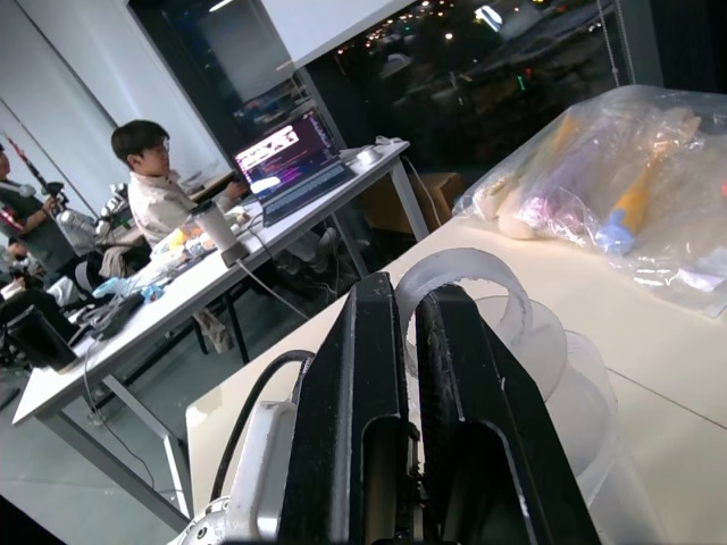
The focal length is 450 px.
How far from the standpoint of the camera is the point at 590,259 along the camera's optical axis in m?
0.51

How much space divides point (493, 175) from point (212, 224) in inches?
38.74

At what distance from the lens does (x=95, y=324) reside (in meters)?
1.38

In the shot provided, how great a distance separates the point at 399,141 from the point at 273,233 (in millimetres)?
532

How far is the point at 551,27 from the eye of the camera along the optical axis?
3.429 feet

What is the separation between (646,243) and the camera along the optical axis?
463mm

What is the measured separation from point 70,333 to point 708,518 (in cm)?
157.8

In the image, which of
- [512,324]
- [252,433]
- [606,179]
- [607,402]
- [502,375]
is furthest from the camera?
[606,179]

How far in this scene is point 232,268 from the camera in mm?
1304

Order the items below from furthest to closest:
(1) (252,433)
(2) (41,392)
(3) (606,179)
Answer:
(2) (41,392) → (3) (606,179) → (1) (252,433)

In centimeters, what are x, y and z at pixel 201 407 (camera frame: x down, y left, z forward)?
(20.1, 23.8, 64.9)

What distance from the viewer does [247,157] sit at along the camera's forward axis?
1.62m

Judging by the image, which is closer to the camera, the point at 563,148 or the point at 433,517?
the point at 433,517

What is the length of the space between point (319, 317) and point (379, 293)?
618 millimetres

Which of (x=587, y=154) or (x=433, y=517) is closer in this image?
(x=433, y=517)

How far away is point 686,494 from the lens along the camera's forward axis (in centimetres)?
28.3

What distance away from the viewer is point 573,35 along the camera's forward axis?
1.01m

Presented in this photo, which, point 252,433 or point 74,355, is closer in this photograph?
point 252,433

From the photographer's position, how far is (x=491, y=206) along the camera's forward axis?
2.099ft

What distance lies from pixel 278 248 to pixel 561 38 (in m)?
0.90

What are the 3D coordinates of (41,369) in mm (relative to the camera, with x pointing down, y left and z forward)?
(312, 1004, 1367)

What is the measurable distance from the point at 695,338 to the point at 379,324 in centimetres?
39.8

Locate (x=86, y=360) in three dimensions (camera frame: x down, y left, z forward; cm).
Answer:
(25.5, 77.7, 123.5)
